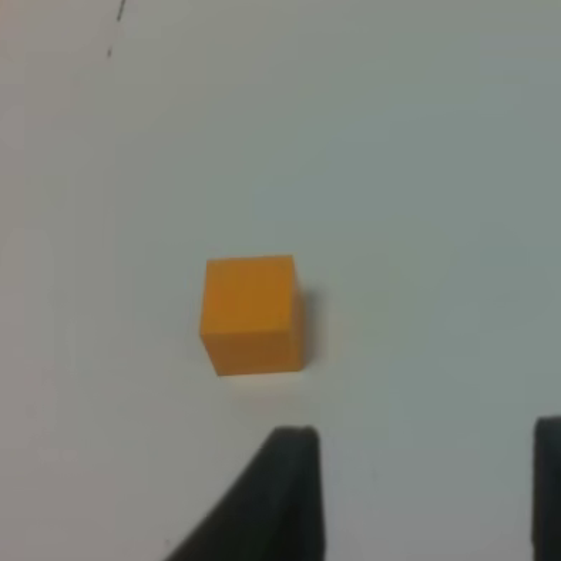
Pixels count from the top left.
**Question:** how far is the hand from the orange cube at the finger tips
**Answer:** 10.3 inches

